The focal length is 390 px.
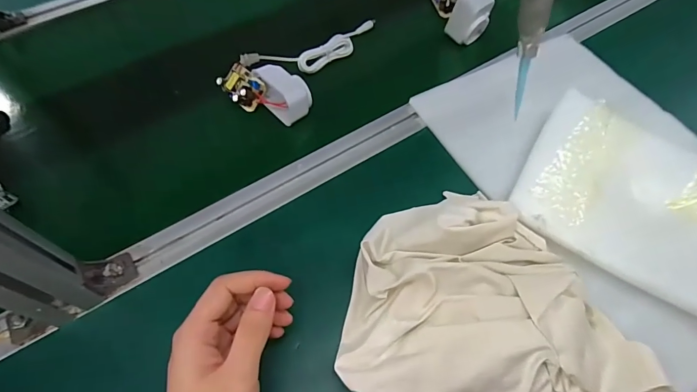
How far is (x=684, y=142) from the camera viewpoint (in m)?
0.412

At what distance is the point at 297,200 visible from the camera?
0.398m

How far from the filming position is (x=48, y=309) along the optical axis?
0.314 meters

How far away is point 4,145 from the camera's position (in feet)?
1.610

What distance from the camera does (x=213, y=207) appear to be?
1.305 ft

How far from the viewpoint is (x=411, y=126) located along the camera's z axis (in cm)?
44.3

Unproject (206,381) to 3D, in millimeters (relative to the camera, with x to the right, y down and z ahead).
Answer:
(-88, 116, 243)

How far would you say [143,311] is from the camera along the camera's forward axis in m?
0.366

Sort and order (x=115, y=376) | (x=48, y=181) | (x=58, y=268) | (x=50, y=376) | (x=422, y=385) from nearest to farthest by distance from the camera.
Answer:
(x=422, y=385) → (x=58, y=268) → (x=50, y=376) → (x=115, y=376) → (x=48, y=181)

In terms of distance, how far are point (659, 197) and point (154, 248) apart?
0.490 metres

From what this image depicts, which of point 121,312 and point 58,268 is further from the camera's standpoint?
point 121,312

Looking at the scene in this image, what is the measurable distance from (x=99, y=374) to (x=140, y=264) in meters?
0.122

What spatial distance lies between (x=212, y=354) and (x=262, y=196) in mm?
178

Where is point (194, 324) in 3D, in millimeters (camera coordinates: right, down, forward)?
(-102, 86, 261)

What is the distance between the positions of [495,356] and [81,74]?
2.475 feet

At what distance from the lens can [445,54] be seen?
544 millimetres

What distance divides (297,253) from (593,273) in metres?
0.271

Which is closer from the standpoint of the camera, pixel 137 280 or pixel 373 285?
pixel 373 285

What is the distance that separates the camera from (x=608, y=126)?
39.8 centimetres

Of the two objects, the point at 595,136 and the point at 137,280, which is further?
the point at 595,136

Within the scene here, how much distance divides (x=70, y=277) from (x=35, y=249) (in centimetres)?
3.6

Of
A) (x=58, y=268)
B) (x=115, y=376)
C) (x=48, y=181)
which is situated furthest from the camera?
(x=48, y=181)

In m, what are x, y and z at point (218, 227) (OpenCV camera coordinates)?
(-0.127, 0.031, 0.384)
